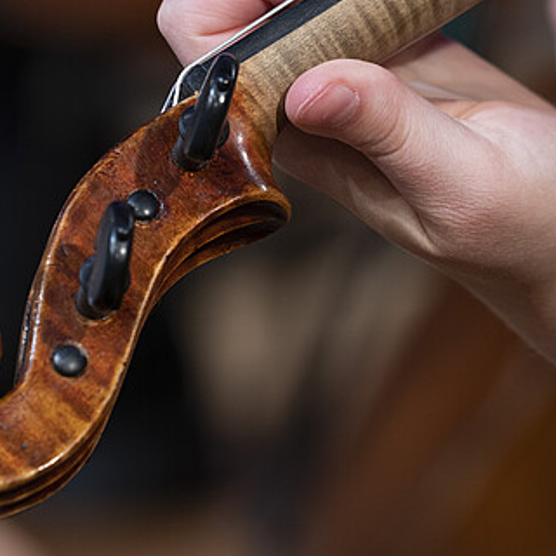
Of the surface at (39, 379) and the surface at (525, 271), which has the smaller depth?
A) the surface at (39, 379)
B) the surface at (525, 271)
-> A
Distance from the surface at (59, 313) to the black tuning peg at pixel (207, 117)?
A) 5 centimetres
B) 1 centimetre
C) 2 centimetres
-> A
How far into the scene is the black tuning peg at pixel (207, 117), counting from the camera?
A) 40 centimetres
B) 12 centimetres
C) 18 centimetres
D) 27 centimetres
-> A
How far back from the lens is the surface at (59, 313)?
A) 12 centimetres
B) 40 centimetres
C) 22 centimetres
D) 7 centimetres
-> B
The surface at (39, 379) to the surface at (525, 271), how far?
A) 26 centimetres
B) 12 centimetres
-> B
